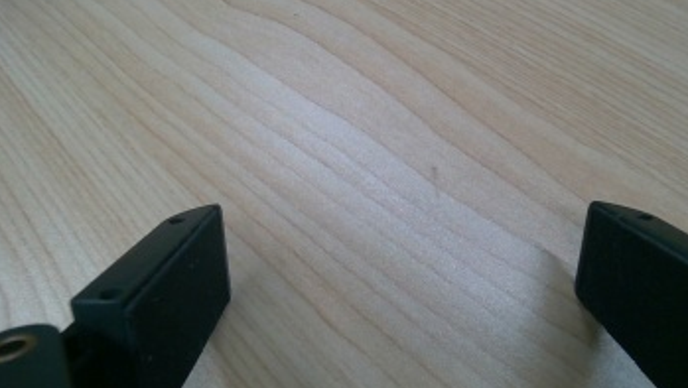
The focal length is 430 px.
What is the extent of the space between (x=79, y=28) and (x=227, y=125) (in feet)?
0.224

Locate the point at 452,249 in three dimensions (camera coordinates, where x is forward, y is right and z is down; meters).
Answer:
(0.107, 0.027, 0.014)

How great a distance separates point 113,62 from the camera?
0.140 metres

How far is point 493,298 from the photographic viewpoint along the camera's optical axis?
100 mm

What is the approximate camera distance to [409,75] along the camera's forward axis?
13.4cm

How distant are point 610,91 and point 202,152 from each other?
125mm

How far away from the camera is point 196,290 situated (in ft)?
0.251

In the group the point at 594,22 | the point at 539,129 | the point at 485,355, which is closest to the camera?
the point at 485,355

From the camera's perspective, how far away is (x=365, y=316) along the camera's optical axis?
100 millimetres

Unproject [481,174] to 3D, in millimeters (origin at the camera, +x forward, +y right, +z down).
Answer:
(116, 38, -5)

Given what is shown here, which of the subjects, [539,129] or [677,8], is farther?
[677,8]

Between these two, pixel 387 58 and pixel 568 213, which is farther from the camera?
pixel 387 58

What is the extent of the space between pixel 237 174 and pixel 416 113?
5.5 centimetres

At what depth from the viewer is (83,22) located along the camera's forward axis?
14.9cm

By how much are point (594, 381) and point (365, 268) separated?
0.057 meters

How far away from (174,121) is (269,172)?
0.035m

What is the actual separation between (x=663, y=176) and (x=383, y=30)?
3.75 inches

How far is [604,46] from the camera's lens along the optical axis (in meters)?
0.138

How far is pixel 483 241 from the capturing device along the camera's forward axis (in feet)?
0.352

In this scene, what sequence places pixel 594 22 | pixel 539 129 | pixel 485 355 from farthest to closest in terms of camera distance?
pixel 594 22
pixel 539 129
pixel 485 355

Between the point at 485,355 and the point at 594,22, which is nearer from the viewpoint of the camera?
the point at 485,355

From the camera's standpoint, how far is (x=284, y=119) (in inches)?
5.02

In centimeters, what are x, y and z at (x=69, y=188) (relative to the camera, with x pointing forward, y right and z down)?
(11.8, -7.4, -0.2)
